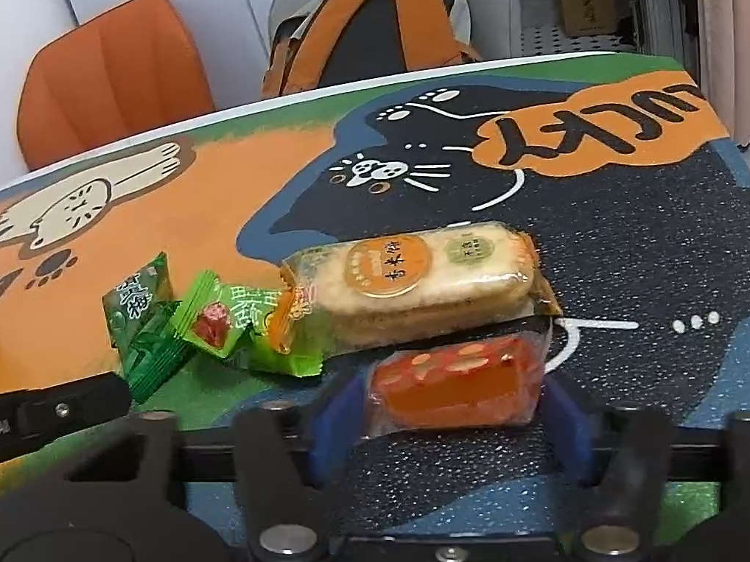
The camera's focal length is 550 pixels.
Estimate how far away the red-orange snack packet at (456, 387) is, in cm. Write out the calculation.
Actual span ≈ 2.2 cm
Endpoints: (453, 345), (460, 429)
Apparent span = √((460 - 453)² + (429 - 345)²) = 84 px
Depth = focal length × actual span / apparent span = 550 × 2.2 / 84 = 14.4 cm
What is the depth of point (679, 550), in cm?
5.2
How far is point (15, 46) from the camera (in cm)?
89.0
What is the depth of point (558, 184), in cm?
26.6
